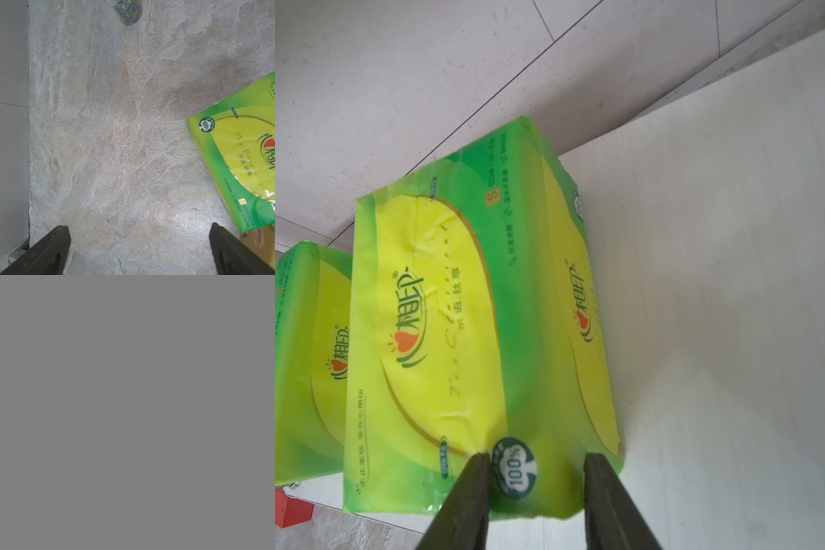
fingertips to the loose green pack at (271, 151):
124 mm right, 16 mm up, 64 mm forward
